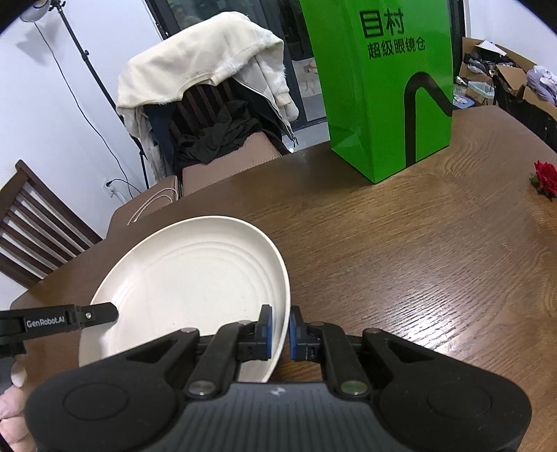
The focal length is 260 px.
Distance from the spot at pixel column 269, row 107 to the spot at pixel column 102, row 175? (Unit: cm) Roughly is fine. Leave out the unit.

102

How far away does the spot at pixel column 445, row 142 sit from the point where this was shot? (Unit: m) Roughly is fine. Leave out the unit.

0.32

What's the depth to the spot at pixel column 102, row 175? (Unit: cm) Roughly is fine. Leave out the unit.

119

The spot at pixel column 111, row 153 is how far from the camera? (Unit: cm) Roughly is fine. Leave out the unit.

128

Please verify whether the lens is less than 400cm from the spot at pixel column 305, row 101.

Yes.

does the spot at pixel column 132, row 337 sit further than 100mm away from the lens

Yes.

